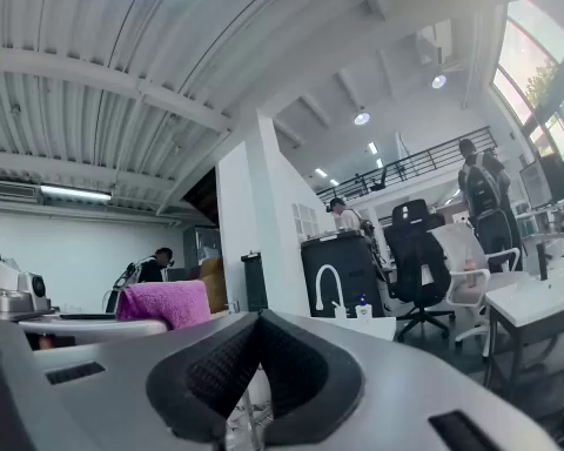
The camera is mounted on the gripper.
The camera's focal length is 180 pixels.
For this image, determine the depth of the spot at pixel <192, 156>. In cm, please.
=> It's roughly 232.5 centimeters from the lens.
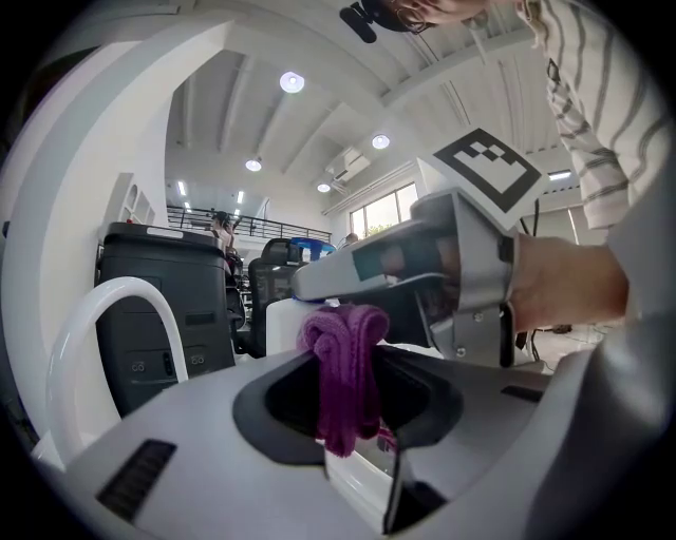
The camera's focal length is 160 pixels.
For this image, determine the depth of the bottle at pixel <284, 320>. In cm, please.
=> It's roughly 12.9 centimeters from the lens.
